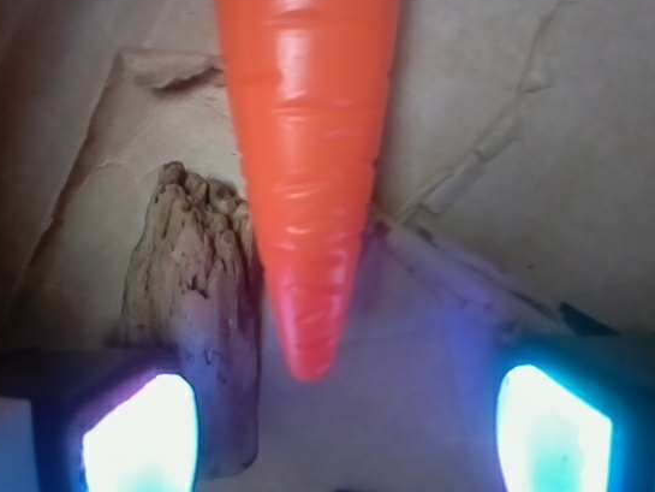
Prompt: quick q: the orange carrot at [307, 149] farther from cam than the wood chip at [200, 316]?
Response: No

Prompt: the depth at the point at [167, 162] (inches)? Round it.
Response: 3 inches from the camera.

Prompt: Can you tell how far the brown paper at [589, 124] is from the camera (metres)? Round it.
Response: It's roughly 0.07 metres from the lens.

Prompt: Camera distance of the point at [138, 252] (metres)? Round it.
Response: About 0.08 metres.

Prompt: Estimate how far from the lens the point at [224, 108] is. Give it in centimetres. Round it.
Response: 7 centimetres from the camera.

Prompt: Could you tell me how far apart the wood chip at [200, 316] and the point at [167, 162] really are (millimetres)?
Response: Around 31 millimetres, point to point.

